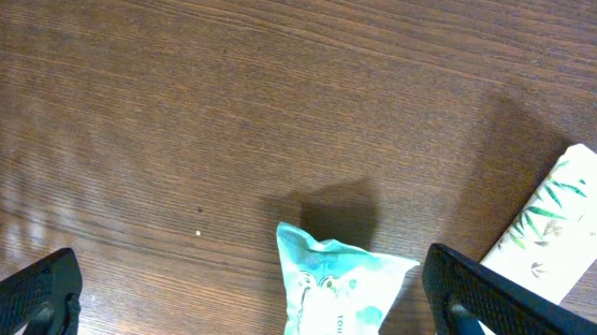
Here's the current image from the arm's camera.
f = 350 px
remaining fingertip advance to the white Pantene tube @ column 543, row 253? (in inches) Close to 2.7 inches.
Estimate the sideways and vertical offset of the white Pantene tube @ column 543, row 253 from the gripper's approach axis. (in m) In the gripper frame, pointing the fingers straight at the white Pantene tube @ column 543, row 253 calls for a shift of 0.154 metres to the right and 0.061 metres down.
